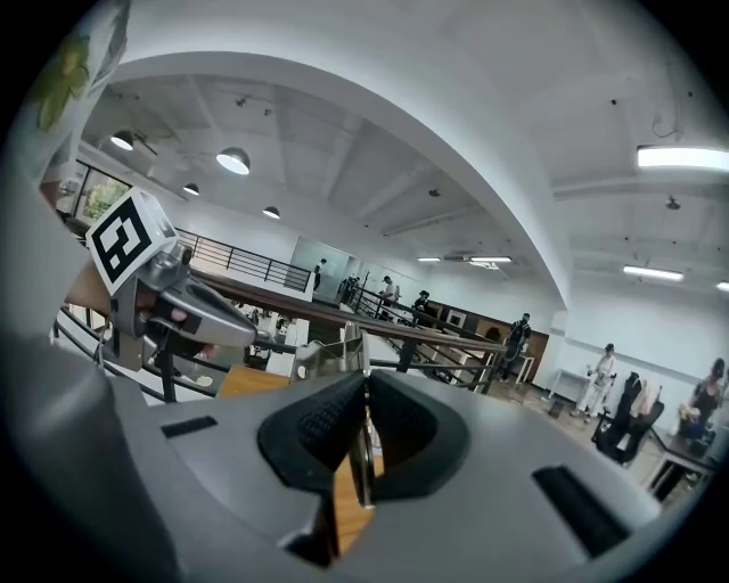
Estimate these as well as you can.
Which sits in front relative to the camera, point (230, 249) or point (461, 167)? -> point (461, 167)
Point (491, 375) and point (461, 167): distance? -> about 1.95 meters
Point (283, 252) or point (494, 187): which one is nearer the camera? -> point (494, 187)
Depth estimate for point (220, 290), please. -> about 0.56 meters
